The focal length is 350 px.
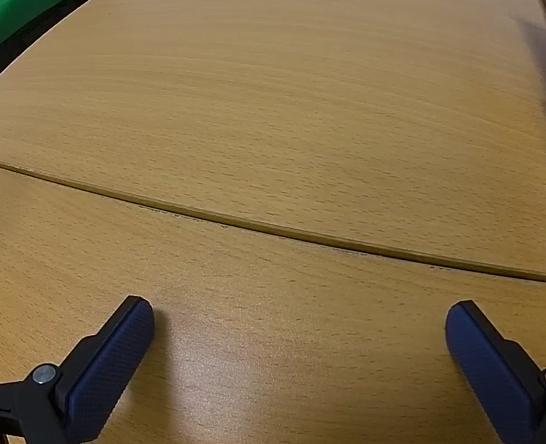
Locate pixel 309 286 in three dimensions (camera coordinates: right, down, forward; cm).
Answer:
(1.1, 2.1, 11.0)

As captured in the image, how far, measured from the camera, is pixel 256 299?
10.9 cm

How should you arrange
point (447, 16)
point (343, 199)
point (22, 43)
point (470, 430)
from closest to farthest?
1. point (470, 430)
2. point (343, 199)
3. point (447, 16)
4. point (22, 43)

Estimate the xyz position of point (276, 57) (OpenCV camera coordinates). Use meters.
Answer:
(0.001, -0.095, 0.185)

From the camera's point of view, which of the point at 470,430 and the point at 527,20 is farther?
the point at 527,20

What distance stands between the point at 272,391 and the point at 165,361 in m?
0.034

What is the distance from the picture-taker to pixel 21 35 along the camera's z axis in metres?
0.575

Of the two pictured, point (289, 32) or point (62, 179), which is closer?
point (62, 179)

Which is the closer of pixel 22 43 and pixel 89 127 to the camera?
pixel 89 127

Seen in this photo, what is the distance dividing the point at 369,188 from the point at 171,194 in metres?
0.077

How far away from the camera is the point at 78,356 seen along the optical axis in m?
0.071

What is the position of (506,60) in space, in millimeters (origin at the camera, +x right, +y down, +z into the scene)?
(168, -115, 189)

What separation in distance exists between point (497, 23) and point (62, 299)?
365 millimetres

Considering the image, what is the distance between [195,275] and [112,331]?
0.038 m

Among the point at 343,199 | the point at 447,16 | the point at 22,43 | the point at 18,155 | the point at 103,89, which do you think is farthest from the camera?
the point at 22,43

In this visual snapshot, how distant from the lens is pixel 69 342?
0.101m

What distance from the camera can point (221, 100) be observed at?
0.163m

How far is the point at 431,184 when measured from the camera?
0.424 feet

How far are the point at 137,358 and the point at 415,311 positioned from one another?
0.283 ft

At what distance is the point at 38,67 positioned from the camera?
21.1cm

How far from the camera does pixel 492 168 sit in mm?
133

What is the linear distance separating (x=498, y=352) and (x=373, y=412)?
40 millimetres

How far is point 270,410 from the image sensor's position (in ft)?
0.293
